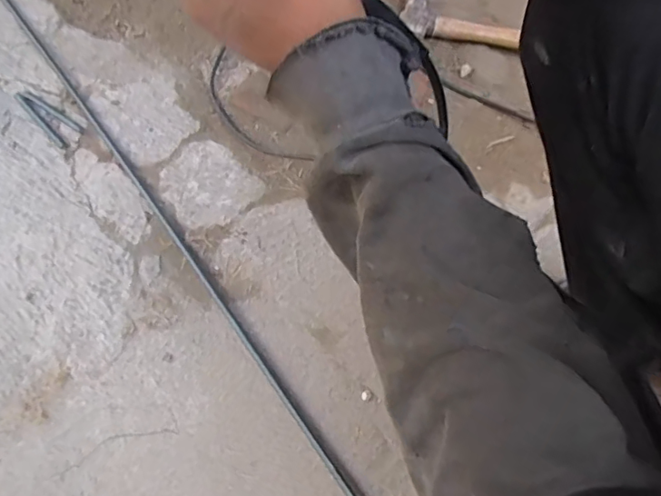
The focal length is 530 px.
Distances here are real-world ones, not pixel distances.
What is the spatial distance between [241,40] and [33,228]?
0.507 meters

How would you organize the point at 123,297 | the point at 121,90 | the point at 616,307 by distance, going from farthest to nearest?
the point at 121,90
the point at 123,297
the point at 616,307

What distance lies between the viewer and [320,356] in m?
0.589

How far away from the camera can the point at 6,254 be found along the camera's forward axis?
636 mm

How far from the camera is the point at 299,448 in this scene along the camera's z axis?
546 millimetres

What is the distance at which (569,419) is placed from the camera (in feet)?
0.717

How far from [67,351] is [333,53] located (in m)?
0.509

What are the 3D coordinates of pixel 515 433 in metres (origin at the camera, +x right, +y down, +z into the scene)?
(0.076, 0.076, 0.218)

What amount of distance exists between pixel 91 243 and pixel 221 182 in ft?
0.564

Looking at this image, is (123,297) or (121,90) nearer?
(123,297)

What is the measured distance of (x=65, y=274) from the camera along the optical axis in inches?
24.73

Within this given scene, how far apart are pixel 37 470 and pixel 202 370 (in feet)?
0.629

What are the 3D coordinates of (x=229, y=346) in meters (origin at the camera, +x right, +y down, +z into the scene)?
(-0.113, 0.109, 0.591)

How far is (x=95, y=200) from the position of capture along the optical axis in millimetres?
660

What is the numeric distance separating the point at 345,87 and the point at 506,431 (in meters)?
0.163

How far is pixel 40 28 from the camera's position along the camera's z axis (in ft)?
2.480

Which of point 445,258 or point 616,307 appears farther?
point 616,307

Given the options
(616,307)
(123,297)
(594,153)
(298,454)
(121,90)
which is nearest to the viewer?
(594,153)

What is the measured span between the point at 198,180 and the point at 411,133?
1.544 feet

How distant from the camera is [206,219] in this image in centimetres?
64.5

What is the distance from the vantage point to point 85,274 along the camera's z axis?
2.056ft

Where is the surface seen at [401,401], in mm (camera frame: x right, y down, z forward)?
(34, 73, 255)
